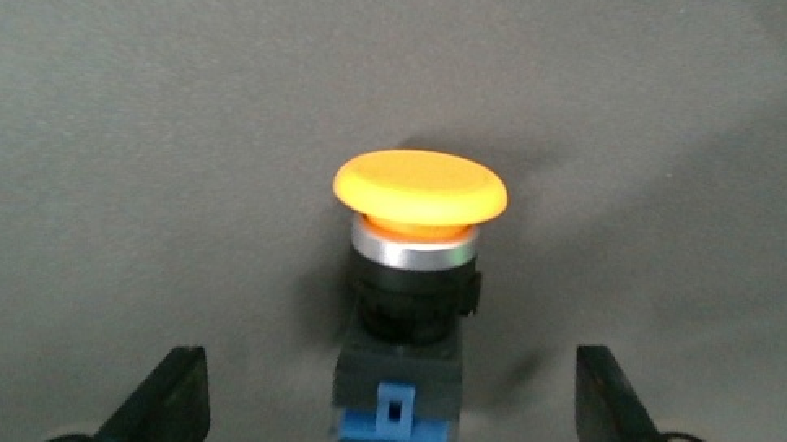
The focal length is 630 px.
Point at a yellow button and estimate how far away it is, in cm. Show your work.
Pixel: (418, 194)
Edge pixels: (333, 189), (507, 199)
Size in the image = √((507 - 333)² + (199 - 189)²) = 174 px
Real size ≈ 4.0 cm
Distance from the camera = focal length · real size / size in the image = 630 · 4.0 / 174 = 14.5 cm
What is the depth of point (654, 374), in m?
0.18
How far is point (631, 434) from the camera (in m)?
0.11
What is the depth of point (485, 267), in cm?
17.4
